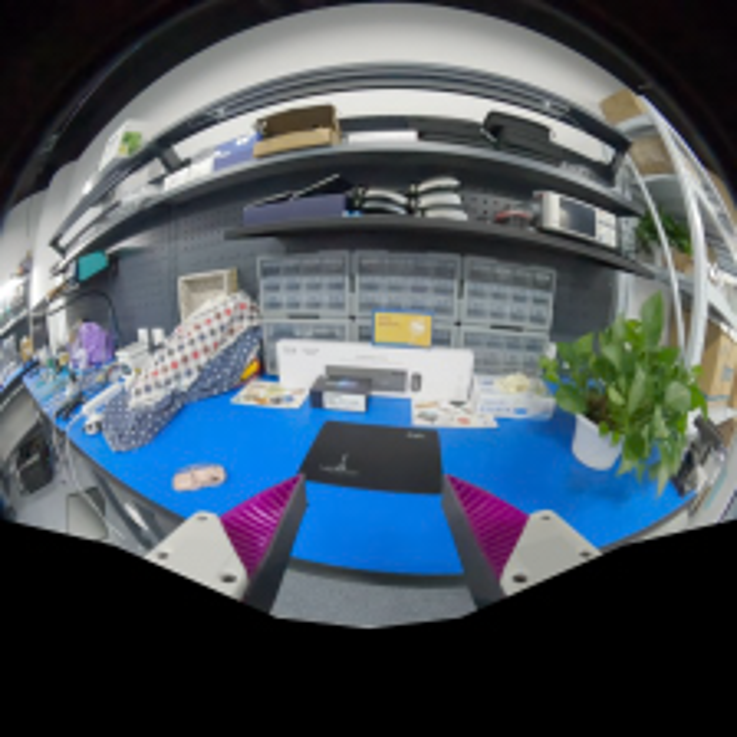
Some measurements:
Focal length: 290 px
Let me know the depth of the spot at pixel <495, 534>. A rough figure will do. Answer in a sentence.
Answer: Along the camera's viewing axis, the spot at pixel <495, 534> is 9 centimeters out.
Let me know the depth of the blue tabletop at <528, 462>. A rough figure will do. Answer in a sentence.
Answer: Along the camera's viewing axis, the blue tabletop at <528, 462> is 51 centimeters out.
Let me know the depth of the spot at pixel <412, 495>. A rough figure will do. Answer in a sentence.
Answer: Along the camera's viewing axis, the spot at pixel <412, 495> is 45 centimeters out.
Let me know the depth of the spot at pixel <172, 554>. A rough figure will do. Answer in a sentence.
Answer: Along the camera's viewing axis, the spot at pixel <172, 554> is 6 centimeters out.
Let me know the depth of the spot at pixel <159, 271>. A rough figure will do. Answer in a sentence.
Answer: Along the camera's viewing axis, the spot at pixel <159, 271> is 102 centimeters out.
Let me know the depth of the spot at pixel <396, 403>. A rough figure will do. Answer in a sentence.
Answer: Along the camera's viewing axis, the spot at pixel <396, 403> is 76 centimeters out.
